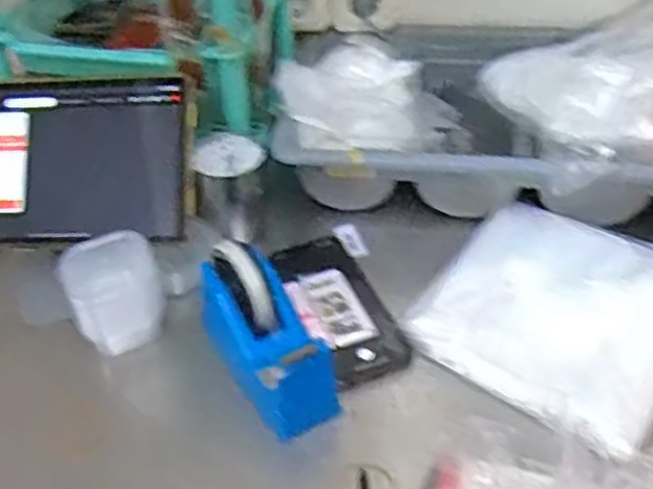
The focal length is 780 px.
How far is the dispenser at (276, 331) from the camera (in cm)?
64.9
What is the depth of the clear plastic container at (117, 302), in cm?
71.0
